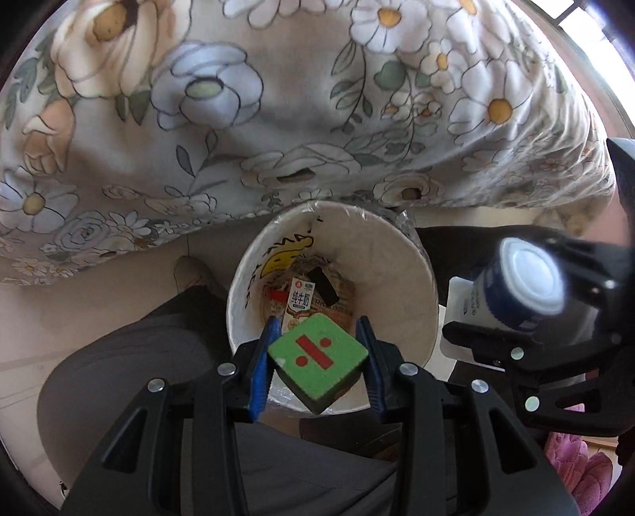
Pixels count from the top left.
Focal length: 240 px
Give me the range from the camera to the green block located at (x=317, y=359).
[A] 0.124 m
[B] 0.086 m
B
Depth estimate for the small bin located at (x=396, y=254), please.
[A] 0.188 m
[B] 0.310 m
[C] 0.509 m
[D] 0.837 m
B
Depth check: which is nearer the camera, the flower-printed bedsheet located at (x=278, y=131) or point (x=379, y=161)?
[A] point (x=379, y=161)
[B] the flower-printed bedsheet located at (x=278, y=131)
B
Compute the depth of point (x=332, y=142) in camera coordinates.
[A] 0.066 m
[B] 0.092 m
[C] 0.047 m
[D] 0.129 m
D
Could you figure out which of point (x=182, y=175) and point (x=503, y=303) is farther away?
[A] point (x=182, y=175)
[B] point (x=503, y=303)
A
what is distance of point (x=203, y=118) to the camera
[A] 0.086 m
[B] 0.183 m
A
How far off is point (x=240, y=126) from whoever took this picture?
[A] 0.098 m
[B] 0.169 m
A
